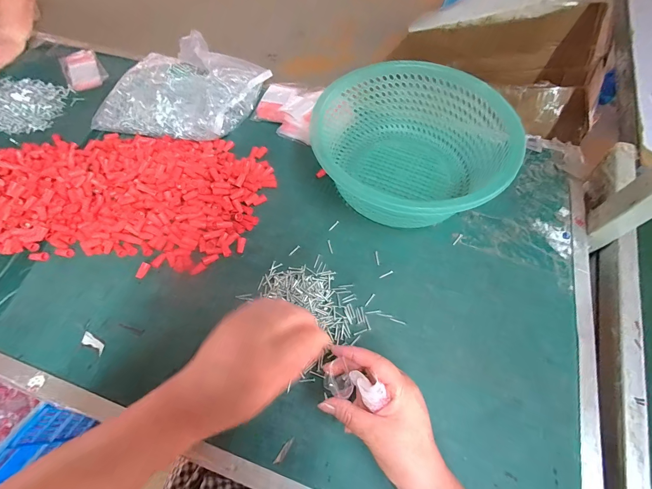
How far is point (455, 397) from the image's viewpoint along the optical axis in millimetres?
358

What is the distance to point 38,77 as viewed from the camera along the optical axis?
644mm

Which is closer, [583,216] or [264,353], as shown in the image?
[264,353]

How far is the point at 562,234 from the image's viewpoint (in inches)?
17.65

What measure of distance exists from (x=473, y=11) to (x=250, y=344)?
1345mm

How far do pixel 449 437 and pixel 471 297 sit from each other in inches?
6.60

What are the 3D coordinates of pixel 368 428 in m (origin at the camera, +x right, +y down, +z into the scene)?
(0.037, 0.160, 0.269)

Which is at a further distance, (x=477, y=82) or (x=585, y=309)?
(x=477, y=82)

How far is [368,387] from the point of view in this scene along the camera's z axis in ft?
0.887

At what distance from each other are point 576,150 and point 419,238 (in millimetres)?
335

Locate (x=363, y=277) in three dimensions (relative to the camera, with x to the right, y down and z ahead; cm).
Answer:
(5.1, 4.4, 41.9)

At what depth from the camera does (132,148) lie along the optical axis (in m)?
0.512

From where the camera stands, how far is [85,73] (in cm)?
65.8

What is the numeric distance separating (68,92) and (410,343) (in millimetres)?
804

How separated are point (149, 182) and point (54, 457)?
34.7cm

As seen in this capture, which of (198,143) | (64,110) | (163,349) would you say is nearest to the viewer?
(163,349)

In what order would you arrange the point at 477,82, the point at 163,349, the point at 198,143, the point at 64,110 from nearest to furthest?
the point at 163,349 → the point at 477,82 → the point at 198,143 → the point at 64,110

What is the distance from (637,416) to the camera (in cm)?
33.0

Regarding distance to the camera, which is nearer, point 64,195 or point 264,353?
point 264,353

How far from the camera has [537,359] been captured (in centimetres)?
36.9

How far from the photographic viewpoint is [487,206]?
0.472m

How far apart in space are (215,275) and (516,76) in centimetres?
127.4

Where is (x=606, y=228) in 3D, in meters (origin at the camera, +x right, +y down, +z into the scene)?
(0.384, -0.022, 0.426)
